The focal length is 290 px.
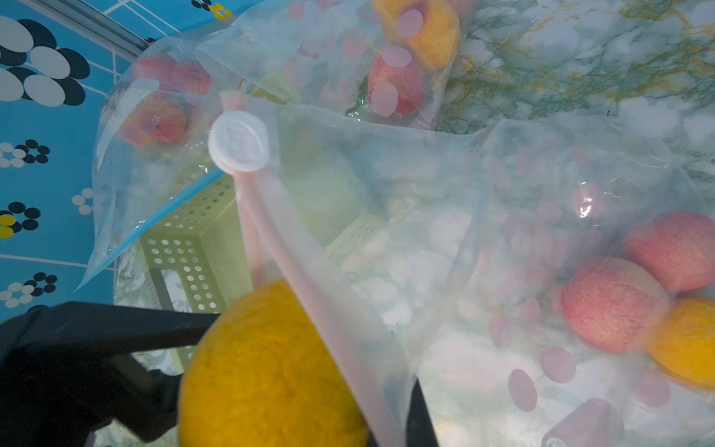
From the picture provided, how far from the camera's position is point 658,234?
7.99 inches

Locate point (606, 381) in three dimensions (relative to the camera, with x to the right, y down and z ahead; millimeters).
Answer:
(225, 133, 231)

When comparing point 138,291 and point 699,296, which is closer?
point 699,296

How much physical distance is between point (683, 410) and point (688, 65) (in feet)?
0.95

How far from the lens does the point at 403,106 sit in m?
0.26

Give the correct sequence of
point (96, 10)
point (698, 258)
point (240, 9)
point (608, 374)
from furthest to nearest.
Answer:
point (96, 10) > point (240, 9) > point (608, 374) > point (698, 258)

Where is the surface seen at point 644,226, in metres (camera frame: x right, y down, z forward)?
(0.248, 0.003, 0.219)

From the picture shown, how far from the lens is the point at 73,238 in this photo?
571 millimetres

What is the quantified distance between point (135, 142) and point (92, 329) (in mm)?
412

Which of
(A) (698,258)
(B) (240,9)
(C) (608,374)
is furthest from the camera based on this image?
(B) (240,9)

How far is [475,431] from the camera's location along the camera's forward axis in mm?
274

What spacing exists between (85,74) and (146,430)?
698mm

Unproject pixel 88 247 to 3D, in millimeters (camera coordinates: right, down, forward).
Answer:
(-484, 42, 585)

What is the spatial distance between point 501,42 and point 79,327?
40.1cm

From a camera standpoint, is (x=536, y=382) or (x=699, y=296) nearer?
(x=699, y=296)

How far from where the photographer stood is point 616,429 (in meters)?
0.22

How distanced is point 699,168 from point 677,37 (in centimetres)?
12.2

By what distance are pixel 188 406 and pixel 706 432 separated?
1.205 feet

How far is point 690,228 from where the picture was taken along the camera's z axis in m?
0.19

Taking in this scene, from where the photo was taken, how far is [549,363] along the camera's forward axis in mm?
252

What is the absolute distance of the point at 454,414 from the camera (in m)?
0.28

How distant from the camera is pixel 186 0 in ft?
1.81

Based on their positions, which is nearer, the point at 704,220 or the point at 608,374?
the point at 704,220
